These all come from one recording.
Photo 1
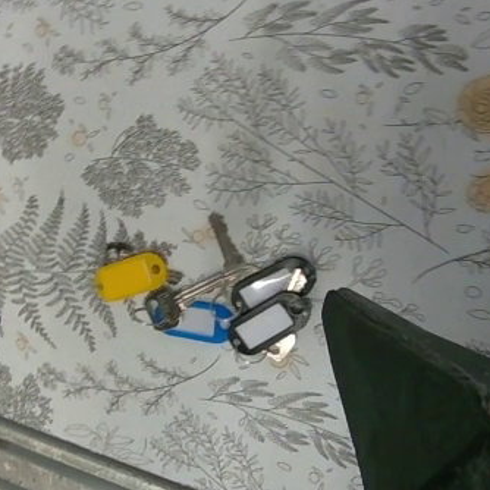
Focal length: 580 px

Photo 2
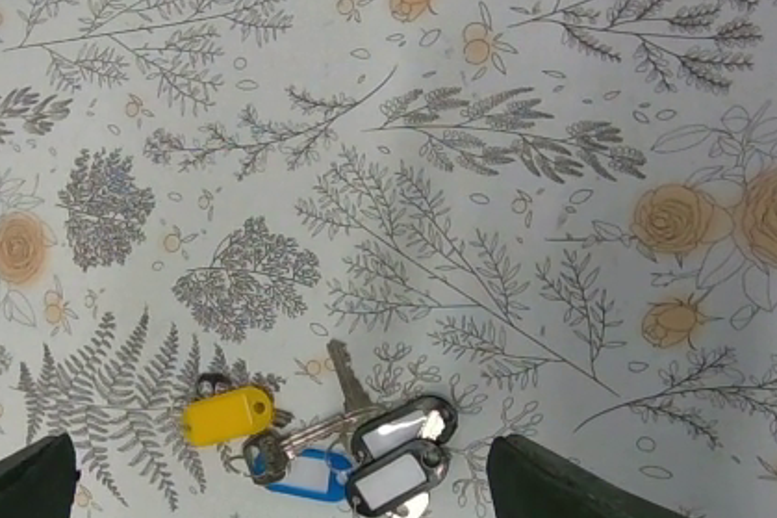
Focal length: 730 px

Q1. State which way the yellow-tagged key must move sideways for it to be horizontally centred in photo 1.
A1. right

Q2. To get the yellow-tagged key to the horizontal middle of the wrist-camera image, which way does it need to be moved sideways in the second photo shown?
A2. right

